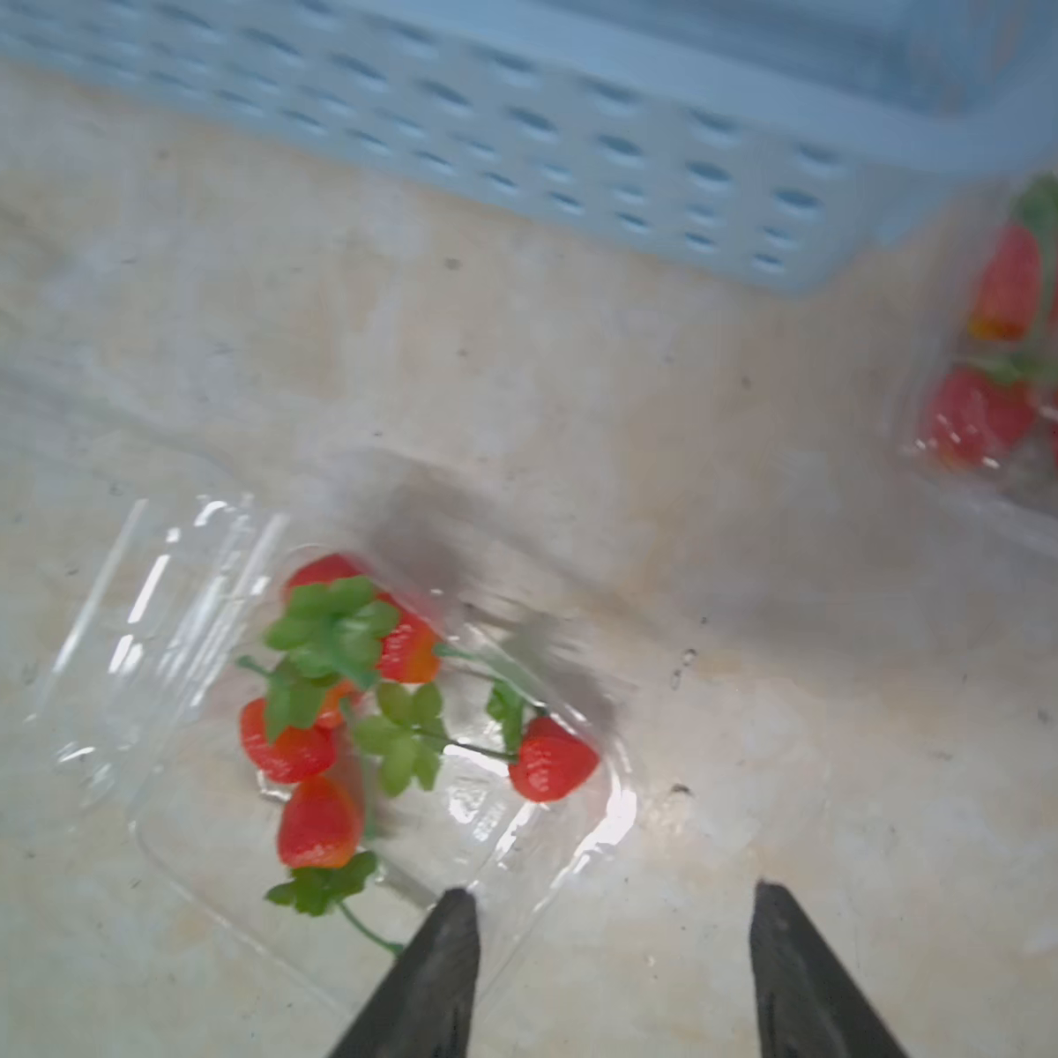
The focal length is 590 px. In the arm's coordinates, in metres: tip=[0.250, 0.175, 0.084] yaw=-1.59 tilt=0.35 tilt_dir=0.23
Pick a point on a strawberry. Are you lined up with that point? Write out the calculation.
Strawberry: pixel (555, 765)
Spot straight below the gripper: (643, 718)
Offset right in the picture ≈ -0.022 m
Offset up in the picture ≈ -0.007 m
Picture right, in the arm's axes = (cos(yaw), sin(yaw)) = (cos(-1.59), sin(-1.59)) = (-0.019, -1.000)
Picture up, in the arm's axes = (-sin(yaw), cos(yaw)) = (1.000, -0.019)
Move = offset right × picture right + offset up × picture up = -0.022 × (-0.019, -1.000) + (-0.007) × (1.000, -0.019) = (-0.007, 0.022) m
Target = tip + move = (0.250, 0.175) + (-0.007, 0.022) = (0.243, 0.197) m
Length of the move = √((-0.007)² + 0.022²) = 0.023 m
Lined up (within 0.02 m)? 0.023 ≥ 0.02, so no
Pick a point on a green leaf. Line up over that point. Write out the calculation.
Green leaf: pixel (378, 733)
Spot straight below the gripper: (643, 718)
Offset right in the picture ≈ -0.066 m
Offset up in the picture ≈ 0.001 m
Picture right, in the arm's axes = (cos(yaw), sin(yaw)) = (cos(-1.59), sin(-1.59)) = (-0.019, -1.000)
Picture up, in the arm's axes = (-sin(yaw), cos(yaw)) = (1.000, -0.019)
Move = offset right × picture right + offset up × picture up = -0.066 × (-0.019, -1.000) + 0.001 × (1.000, -0.019) = (0.002, 0.066) m
Target = tip + move = (0.250, 0.175) + (0.002, 0.066) = (0.252, 0.241) m
Length of the move = √(0.002² + 0.066²) = 0.066 m
Lined up already (within 0.02 m)? 0.066 ≥ 0.02, so no
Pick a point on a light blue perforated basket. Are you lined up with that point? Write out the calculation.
Light blue perforated basket: pixel (778, 97)
Spot straight below the gripper: (643, 718)
Offset right in the picture ≈ 0.018 m
Offset up in the picture ≈ 0.101 m
Picture right, in the arm's axes = (cos(yaw), sin(yaw)) = (cos(-1.59), sin(-1.59)) = (-0.019, -1.000)
Picture up, in the arm's axes = (-sin(yaw), cos(yaw)) = (1.000, -0.019)
Move = offset right × picture right + offset up × picture up = 0.018 × (-0.019, -1.000) + 0.101 × (1.000, -0.019) = (0.101, -0.020) m
Target = tip + move = (0.250, 0.175) + (0.101, -0.020) = (0.351, 0.155) m
Length of the move = √(0.101² + (-0.020)²) = 0.103 m
Lined up (within 0.02 m)? 0.103 ≥ 0.02, so no
